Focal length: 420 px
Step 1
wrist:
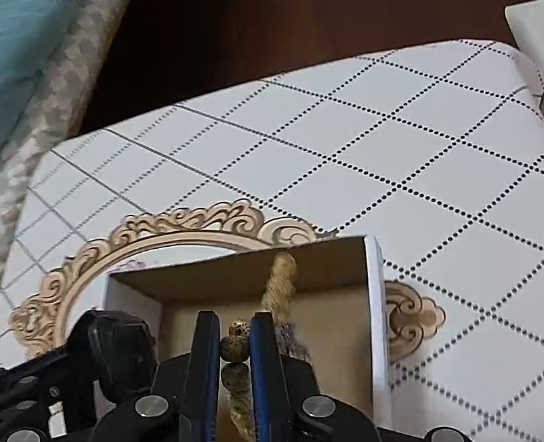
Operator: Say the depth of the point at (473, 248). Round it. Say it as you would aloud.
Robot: twenty-six centimetres
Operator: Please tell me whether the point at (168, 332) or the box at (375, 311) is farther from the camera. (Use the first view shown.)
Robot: the point at (168, 332)
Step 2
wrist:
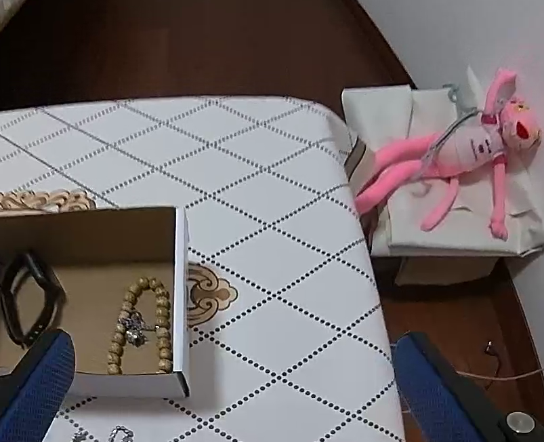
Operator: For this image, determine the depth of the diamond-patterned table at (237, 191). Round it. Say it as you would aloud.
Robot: thirty-nine centimetres
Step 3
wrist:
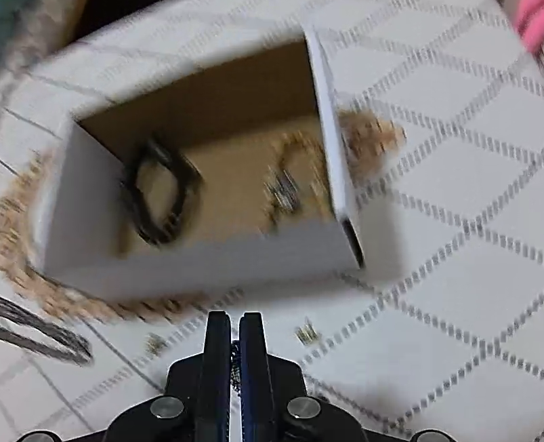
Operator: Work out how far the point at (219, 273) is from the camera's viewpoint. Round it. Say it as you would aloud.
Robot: twenty-two centimetres
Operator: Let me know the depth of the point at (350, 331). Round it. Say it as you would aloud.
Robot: twenty-two centimetres
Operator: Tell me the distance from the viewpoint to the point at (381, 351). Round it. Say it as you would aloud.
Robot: twenty-one centimetres
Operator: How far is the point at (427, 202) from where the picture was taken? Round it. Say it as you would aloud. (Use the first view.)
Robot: twenty-nine centimetres
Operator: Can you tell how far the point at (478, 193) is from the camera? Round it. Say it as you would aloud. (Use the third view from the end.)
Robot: twenty-eight centimetres
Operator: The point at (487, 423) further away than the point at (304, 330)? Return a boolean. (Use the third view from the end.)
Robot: false
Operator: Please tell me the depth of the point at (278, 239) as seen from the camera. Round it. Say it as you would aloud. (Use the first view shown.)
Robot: thirty-two centimetres
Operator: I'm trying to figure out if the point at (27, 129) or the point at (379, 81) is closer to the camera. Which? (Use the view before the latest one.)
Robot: the point at (27, 129)
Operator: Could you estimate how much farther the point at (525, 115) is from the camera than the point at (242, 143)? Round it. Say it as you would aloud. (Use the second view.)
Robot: twenty-two centimetres
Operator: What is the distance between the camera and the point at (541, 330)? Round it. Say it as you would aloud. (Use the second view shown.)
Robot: sixty-eight centimetres
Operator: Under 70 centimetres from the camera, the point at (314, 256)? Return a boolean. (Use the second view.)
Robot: true
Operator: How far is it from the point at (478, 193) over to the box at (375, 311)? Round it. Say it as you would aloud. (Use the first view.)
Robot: fourteen centimetres
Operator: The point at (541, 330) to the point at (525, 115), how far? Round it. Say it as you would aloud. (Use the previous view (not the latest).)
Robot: forty-one centimetres
